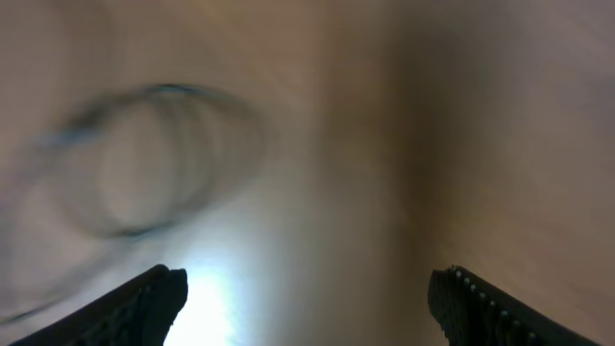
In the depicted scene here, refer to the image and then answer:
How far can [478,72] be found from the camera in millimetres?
309

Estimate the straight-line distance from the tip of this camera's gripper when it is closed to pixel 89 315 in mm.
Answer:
55

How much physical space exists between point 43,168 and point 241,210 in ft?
0.547

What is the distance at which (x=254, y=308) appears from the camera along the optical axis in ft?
0.906

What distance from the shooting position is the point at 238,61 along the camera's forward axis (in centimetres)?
28.0

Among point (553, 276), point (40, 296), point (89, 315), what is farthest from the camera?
point (553, 276)

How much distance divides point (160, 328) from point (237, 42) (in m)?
0.253

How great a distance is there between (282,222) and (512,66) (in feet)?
0.915

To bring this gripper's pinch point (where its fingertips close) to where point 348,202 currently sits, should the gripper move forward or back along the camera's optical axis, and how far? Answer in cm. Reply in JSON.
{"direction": "forward", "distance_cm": 19.4}

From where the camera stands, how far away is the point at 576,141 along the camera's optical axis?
321mm

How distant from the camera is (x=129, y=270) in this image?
0.264m

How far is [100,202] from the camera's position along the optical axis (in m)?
0.262

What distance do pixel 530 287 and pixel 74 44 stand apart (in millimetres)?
481

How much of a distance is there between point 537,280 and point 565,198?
8.9 cm

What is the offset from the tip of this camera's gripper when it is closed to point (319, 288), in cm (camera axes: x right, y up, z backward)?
(1.0, -7.1, -18.9)

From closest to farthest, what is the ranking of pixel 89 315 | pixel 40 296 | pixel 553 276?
pixel 89 315 < pixel 40 296 < pixel 553 276

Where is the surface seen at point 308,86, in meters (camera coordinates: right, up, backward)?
(-0.001, 0.081, -0.287)

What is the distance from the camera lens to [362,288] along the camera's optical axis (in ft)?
0.948

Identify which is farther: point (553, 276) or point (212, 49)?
point (553, 276)

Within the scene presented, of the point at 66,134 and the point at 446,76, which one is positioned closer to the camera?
the point at 66,134

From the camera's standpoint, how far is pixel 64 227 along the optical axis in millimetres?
258

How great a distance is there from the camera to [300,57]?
28.7 centimetres

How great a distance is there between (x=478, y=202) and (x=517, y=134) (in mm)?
82

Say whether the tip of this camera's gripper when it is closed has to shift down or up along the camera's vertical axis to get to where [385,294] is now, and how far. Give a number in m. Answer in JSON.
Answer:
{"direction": "down", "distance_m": 0.080}

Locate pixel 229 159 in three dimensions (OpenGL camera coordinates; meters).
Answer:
(-0.071, 0.013, -0.277)

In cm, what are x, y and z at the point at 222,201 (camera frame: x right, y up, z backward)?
(-7.7, -2.4, -27.5)

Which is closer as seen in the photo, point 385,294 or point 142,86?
point 142,86
